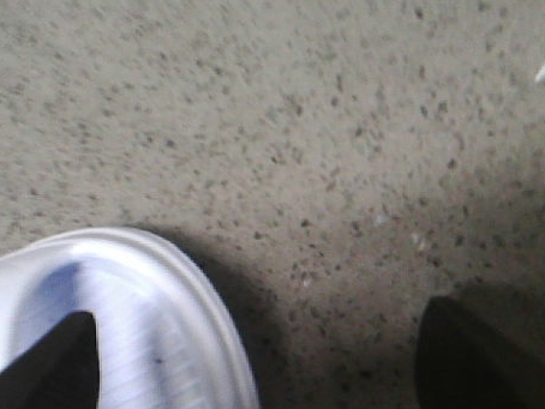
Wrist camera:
What depth does the camera see point (25,52) at, in mm?
Answer:
Approximately 230 millimeters.
So how far is point (131,19) from point (25,52), in mm?
Answer:
Approximately 50 millimeters.
Which is nearer in depth, point (131,19) or point (316,394)?
Answer:
Point (316,394).
Find the depth of point (256,265). Answer in mm.
Answer:
Approximately 161 millimeters.
How far is it from point (208,167) over to point (395,85), in mm?
Answer:
Approximately 60 millimeters.
How far from the camera would you say point (208,167) is, in mm?
Answer:
Approximately 177 millimeters.
What is the depth value of point (221,176), in mm?
Answer:
Approximately 174 millimeters.
Is point (395,85) nearer than 100 millimeters to the camera or not? True or false?
Answer:
False.
